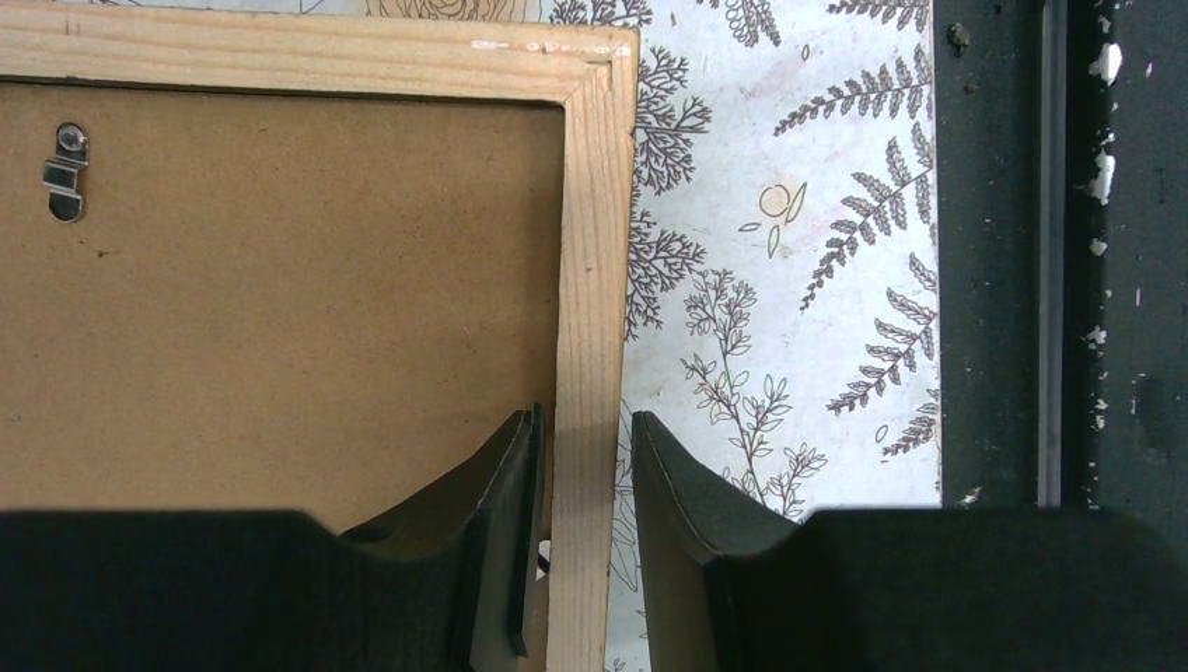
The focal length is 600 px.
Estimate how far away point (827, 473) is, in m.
0.162
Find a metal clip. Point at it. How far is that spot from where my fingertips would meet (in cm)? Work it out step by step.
Where the fingertips would meet: at (588, 418), depth ≈ 14.9 cm
Metal clip: at (72, 153), depth ≈ 13.9 cm
Ahead = object depth - fingertip depth = 13.9 - 14.9 = -1.0 cm
Right of the fingertips ≈ -12.0 cm
Down from the fingertips ≈ -6.3 cm
Total distance = √(ahead² + right² + down²) = √((-1.0)² + (-12.0)² + (-6.3)²) = 13.6 cm
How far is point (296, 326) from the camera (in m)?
0.147
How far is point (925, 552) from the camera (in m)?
0.032
